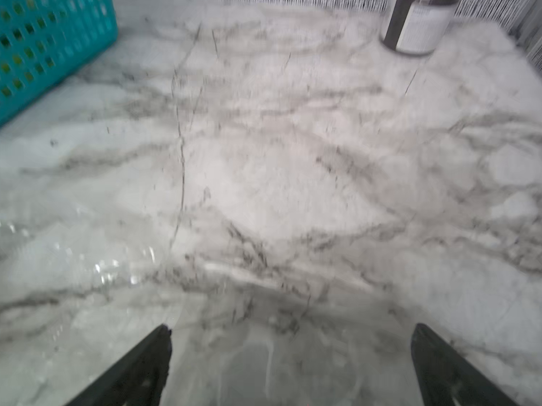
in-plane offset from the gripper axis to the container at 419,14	Right by 13cm / up by 14cm.
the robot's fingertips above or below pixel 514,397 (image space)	Above.
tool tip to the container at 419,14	30cm.
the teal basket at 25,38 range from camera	19cm.
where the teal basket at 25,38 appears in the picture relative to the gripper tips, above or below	Above.
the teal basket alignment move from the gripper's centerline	Left by 21cm / up by 11cm.
